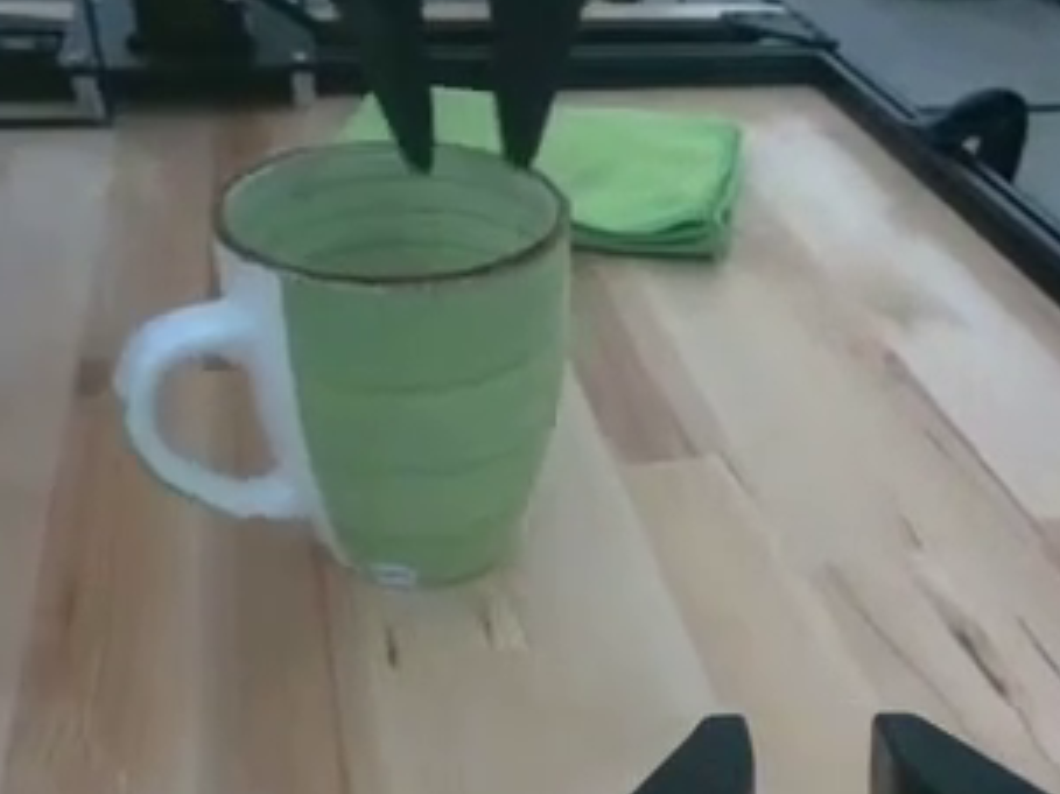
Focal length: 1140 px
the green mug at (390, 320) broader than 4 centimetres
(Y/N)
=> Y
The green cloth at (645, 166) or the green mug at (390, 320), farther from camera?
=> The green cloth
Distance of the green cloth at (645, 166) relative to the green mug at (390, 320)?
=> 323 millimetres
